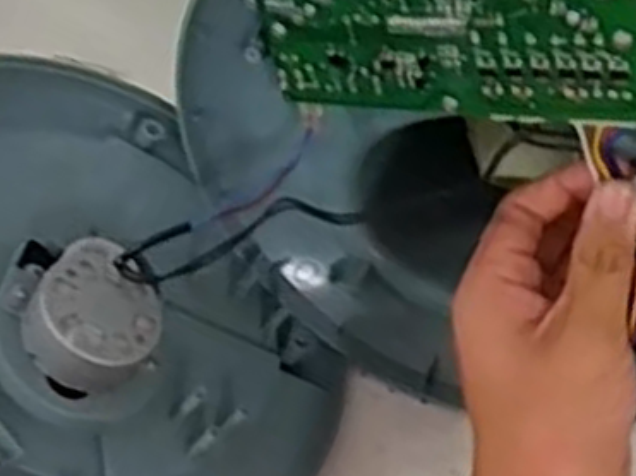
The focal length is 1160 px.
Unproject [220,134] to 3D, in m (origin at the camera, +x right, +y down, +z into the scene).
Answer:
(-0.041, -0.044, 0.494)

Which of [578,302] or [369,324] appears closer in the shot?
[578,302]

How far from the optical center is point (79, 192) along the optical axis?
0.524 m

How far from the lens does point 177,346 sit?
1.598ft

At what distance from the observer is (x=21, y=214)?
1.618 ft

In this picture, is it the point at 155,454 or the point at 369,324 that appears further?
the point at 369,324

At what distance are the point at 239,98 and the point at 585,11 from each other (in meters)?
0.157

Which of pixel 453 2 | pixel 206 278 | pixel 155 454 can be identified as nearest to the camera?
pixel 453 2

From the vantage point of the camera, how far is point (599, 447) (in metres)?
0.397

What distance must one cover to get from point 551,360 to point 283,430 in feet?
0.451

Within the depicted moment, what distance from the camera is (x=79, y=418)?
0.435 meters

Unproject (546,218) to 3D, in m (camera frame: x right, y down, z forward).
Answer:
(0.087, -0.007, 0.440)

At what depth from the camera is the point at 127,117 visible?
0.558 m

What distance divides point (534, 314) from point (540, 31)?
3.98 inches

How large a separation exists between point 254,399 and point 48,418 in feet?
0.328

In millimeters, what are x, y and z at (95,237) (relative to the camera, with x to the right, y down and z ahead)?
(-96, 0, 503)

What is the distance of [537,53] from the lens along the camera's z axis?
394mm

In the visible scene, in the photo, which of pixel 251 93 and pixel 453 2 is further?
pixel 251 93

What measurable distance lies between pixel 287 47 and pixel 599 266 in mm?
143

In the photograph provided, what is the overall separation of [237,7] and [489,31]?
0.103m

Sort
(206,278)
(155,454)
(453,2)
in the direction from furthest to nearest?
(206,278), (155,454), (453,2)

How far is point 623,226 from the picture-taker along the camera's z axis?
417mm

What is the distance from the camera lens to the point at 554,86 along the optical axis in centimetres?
40.0
